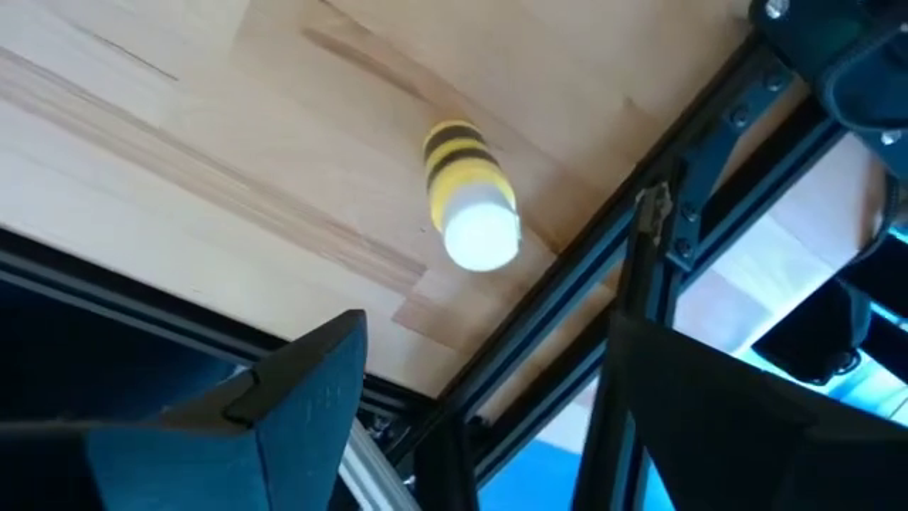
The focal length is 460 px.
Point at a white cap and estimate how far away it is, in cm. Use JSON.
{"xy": [480, 220], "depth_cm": 15.4}
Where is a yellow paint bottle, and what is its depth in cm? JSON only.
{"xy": [471, 192], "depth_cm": 16.1}
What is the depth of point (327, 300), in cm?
28.4
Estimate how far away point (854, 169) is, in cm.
27.5
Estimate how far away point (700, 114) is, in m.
0.235
